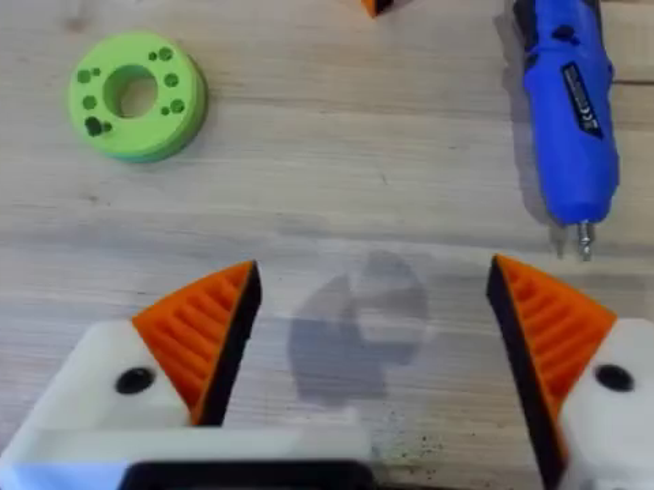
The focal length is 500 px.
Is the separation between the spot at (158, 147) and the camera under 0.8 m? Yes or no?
Yes.
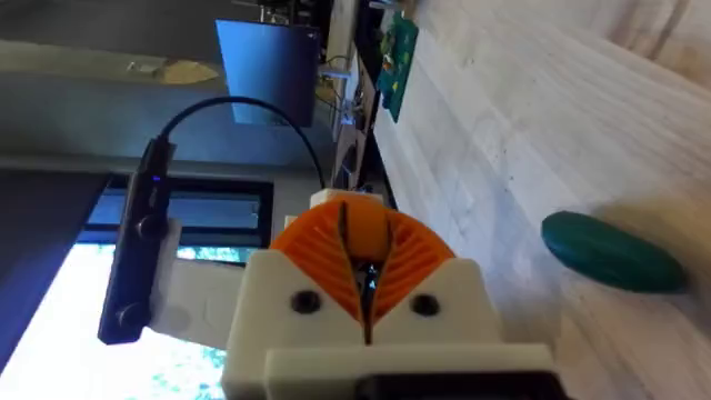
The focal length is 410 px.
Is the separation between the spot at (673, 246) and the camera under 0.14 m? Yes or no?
No.
